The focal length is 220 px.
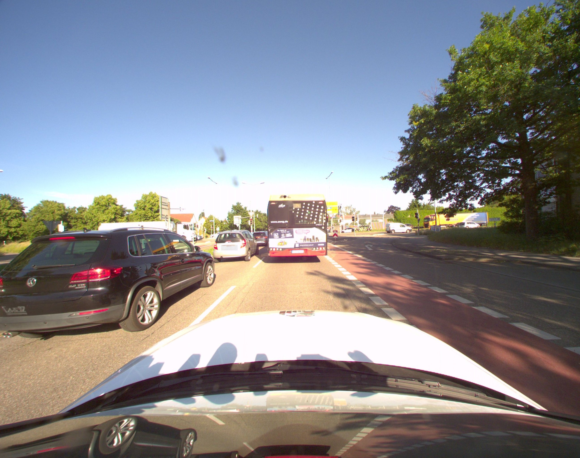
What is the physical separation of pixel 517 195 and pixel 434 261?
11674mm

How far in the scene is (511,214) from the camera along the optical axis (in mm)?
14145

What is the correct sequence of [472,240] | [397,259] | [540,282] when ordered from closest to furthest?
1. [540,282]
2. [397,259]
3. [472,240]

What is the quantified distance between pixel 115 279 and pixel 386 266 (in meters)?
8.18

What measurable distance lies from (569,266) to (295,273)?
907 centimetres

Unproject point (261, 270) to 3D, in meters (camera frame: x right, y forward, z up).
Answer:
(-1.22, 8.23, -1.60)

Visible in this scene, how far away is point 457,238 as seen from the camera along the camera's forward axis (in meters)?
15.1

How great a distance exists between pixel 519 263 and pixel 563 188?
12342 mm

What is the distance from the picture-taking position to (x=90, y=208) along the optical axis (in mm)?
54748

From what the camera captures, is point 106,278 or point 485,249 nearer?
point 106,278

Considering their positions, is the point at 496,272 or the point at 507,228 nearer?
the point at 496,272

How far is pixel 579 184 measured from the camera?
518 inches

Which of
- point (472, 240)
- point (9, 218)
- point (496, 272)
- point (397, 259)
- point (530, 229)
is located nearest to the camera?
point (496, 272)

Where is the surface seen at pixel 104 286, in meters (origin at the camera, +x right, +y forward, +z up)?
(-2.54, 2.90, -0.77)

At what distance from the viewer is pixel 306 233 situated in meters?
9.20

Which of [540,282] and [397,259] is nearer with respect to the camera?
[540,282]

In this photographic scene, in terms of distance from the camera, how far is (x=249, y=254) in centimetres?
1092

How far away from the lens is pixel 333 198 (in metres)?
30.8

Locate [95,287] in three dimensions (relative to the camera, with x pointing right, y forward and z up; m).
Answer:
(-2.69, 2.94, -0.80)

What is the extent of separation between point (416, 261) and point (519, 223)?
1049 centimetres

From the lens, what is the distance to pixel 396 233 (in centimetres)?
3657

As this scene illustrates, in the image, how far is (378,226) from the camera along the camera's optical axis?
6491cm

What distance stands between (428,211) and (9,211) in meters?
113
